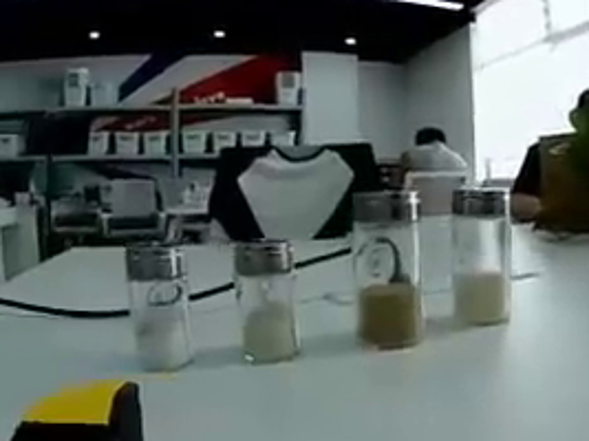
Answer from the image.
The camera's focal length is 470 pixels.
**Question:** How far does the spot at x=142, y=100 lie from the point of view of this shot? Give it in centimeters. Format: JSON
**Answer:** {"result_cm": 508.5}

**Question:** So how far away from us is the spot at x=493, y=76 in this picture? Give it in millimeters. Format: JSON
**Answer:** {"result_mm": 3884}

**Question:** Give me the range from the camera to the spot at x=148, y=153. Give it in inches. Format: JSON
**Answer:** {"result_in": 192.5}

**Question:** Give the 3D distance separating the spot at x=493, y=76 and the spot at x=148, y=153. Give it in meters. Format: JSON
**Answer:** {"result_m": 3.644}

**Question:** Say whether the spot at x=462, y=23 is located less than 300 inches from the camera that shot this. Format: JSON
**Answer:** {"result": true}

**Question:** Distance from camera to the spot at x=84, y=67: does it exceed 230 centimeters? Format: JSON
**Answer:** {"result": true}

